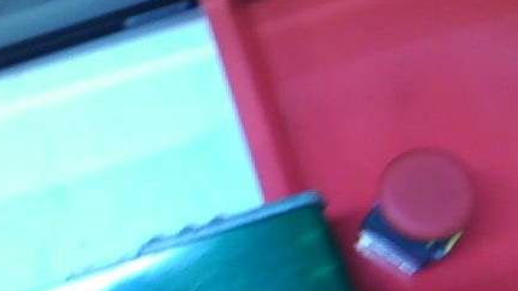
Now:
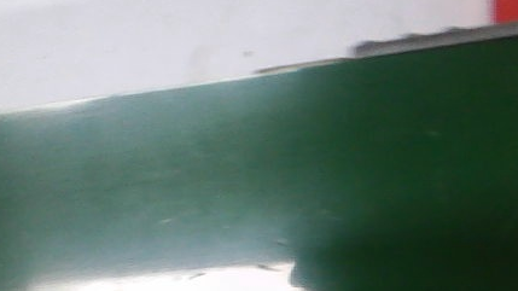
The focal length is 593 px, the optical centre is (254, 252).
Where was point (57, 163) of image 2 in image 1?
out of view
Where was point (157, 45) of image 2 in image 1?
[14, 242]
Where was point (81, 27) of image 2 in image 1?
out of view
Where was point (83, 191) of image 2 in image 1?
out of view
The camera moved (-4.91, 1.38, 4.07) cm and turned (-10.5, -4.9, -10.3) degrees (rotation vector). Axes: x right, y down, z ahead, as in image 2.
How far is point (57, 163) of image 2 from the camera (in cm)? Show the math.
Match in image 1: out of view, so can't triangulate
Depth by eye: about 21.9 cm
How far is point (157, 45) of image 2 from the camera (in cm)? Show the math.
Match in image 1: (14, 242)
Lens distortion: small
Without the rotation = (14, 242) rotated by (10.5, 4.9, 10.3) degrees = (81, 96)
Disparity in x = 81 - 157 = -76 px
Pixels from centre = 81 - 254 = -173 px
Depth = (focal length * move right - pixels from centre * move ahead) / disparity = (593 * (-4.91) - (-173) * 4.07) / (-76) = (-2911.63 - (-704.11)) / (-76) = -2207.52 / (-76) = 29.0 cm
